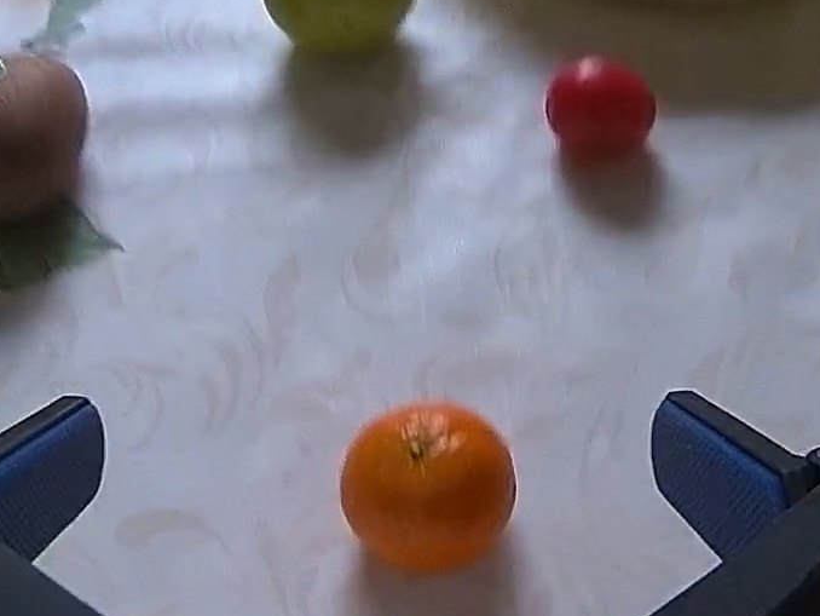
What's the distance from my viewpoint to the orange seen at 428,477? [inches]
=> The orange seen at 428,477 has a depth from the camera of 6.8 inches.
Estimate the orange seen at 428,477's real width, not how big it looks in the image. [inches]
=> The width of the orange seen at 428,477 is 1.4 inches.
